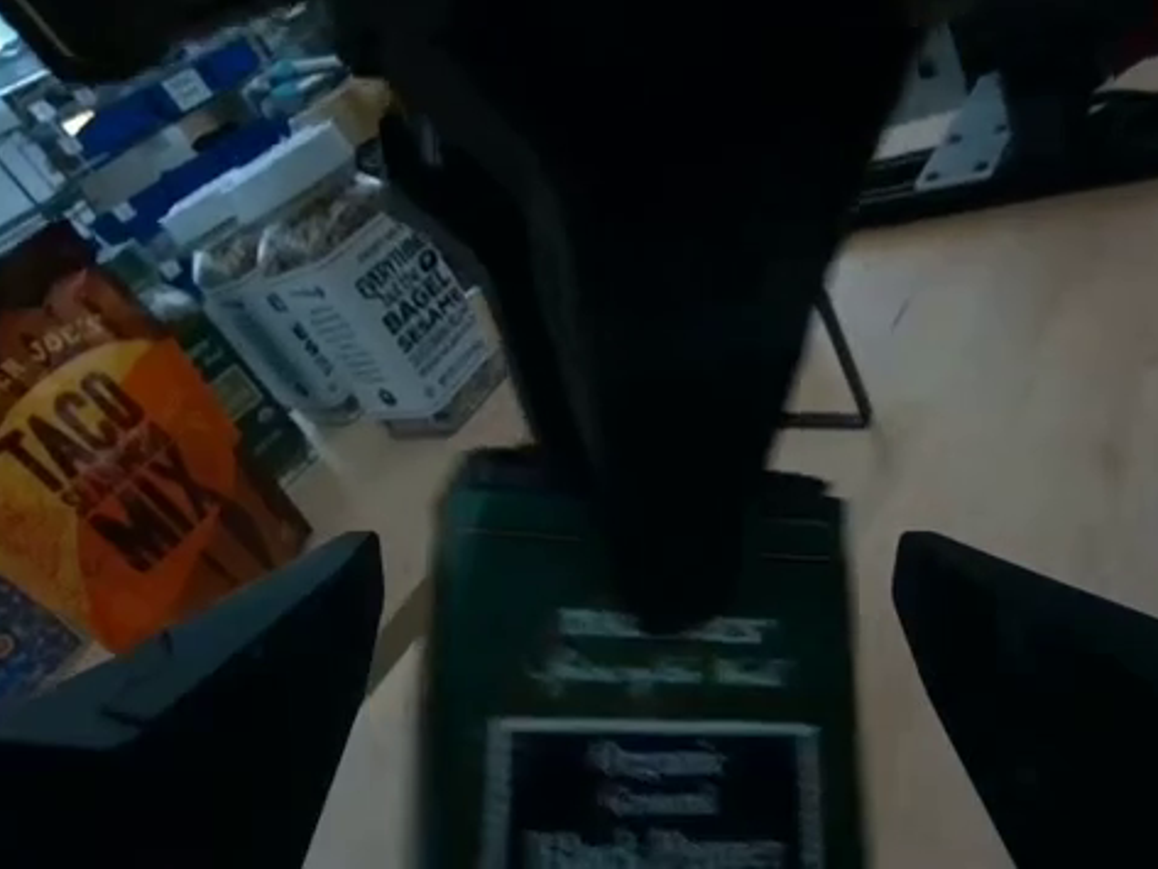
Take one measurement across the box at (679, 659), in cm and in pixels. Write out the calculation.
True span ~ 5.8 cm
Edge pixels: (427, 659), (850, 659)
Span in the image = 850 - 427 = 423 px
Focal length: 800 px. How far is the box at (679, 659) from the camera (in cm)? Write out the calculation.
Depth = focal length * true span / span in the image = 800 * 5.8 / 423 = 11.0 cm
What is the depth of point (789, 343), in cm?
9.9
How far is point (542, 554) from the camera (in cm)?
10.4
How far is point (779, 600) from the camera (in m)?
0.11
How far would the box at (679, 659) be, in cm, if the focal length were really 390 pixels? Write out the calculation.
Depth = focal length * true span / span in the image = 390 * 5.8 / 423 = 5.3 cm
